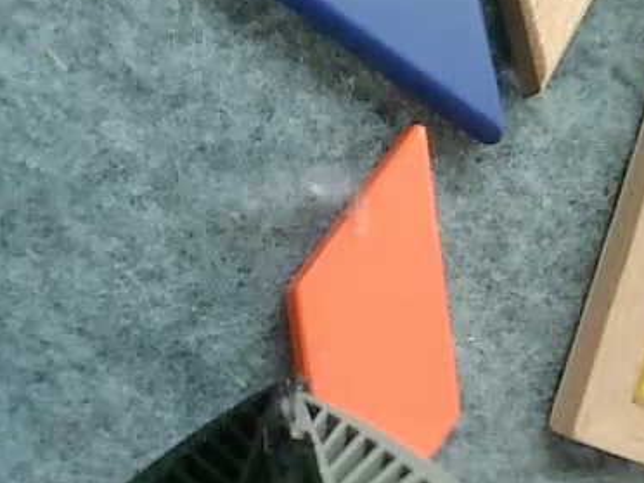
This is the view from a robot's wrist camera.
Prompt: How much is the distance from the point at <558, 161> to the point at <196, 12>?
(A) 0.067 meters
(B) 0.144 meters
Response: A

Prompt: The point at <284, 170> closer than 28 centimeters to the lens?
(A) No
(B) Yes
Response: B

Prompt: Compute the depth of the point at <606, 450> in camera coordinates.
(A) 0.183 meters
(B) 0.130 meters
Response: B

